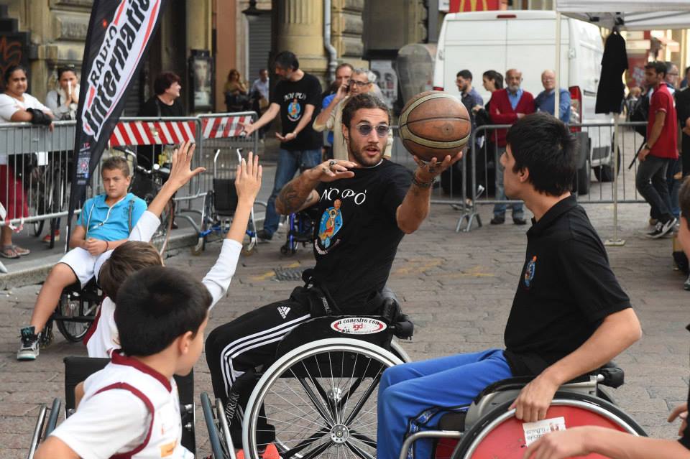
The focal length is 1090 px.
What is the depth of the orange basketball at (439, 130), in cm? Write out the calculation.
Edge pixels: (398, 125), (471, 125)
True size ≈ 29.5 cm
Apparent size = 471 − 398 = 73 px
Distance = focal length × true size ÷ apparent size = 1090 × 29.5 ÷ 73 = 440.5 cm
